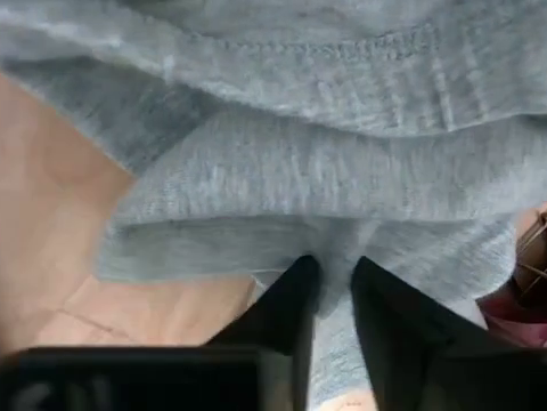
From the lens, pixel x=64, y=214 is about 0.090 metres away.
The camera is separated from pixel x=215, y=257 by 0.096 metres.
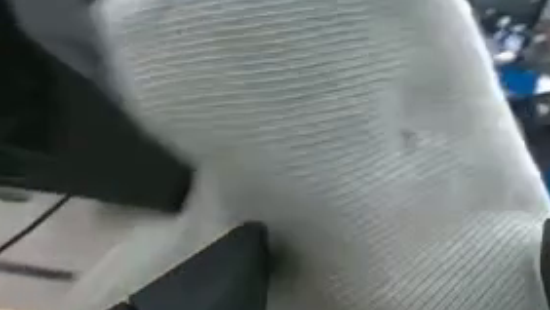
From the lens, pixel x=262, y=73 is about 0.103 metres away.
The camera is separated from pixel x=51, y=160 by 0.147 metres.
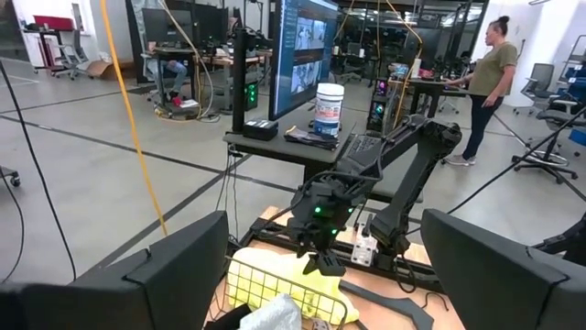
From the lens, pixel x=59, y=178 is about 2.700 metres away.
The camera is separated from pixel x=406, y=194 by 0.709 metres.
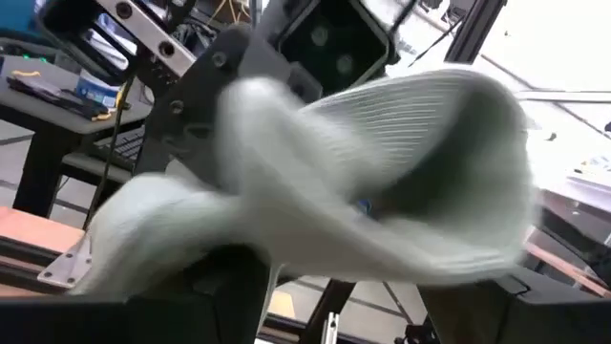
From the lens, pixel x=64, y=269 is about 0.473 metres away.
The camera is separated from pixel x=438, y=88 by 0.065 metres.
